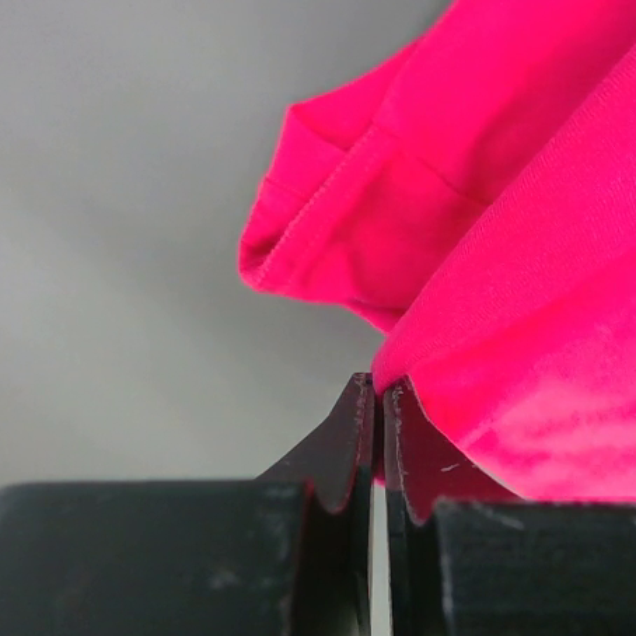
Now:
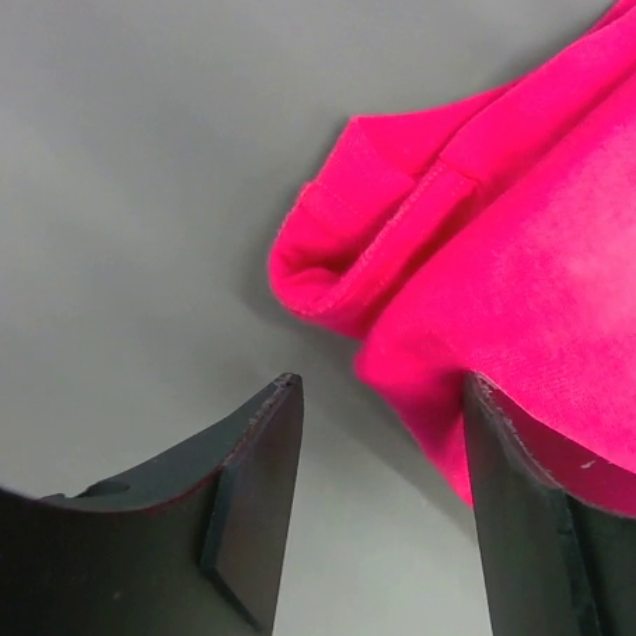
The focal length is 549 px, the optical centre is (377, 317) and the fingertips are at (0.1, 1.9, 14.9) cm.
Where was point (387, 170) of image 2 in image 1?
[324, 150]
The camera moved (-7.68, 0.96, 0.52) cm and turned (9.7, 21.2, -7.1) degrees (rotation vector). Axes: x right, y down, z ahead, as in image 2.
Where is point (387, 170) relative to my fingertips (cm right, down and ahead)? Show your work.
Match in image 1: (324, 150)
Lens distortion: small
With the camera's turn undone = (324, 150) rotated by (-9.7, -21.2, 7.1) degrees = (125, 218)
Shift in x = 125 - 387 = -262 px
Pixels from centre = 125 - 377 = -252 px
Depth = (focal length · move right - pixels from centre · move ahead) / shift = (549 · (-7.68) - (-252) · 0.52) / (-262) = (-4216.32 - (-131.04)) / (-262) = -4085.28 / (-262) = 15.6 cm
Right of the camera = (x - centre x) · depth / focal length = (387 - 377) · 15.6 / 549 = 0.3 cm
Down from the camera = (y - centre y) · depth / focal length = (170 - 317) · 15.6 / 549 = -4.2 cm
Offset = (right, down, depth) - fingertips = (0.3, -4.2, 15.6) - (0.1, 1.9, 14.9) = (0.2, -6.1, 0.7) cm
Is that point where the fingertips would close? no
